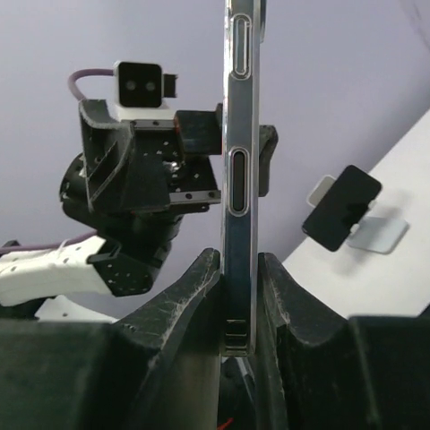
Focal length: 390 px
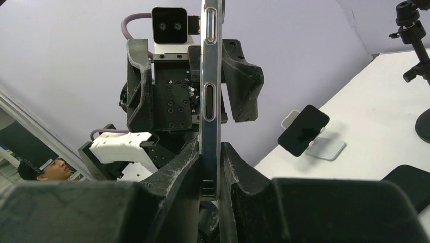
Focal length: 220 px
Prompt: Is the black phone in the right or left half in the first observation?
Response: Right.

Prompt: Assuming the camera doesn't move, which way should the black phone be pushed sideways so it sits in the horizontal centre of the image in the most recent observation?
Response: Left.

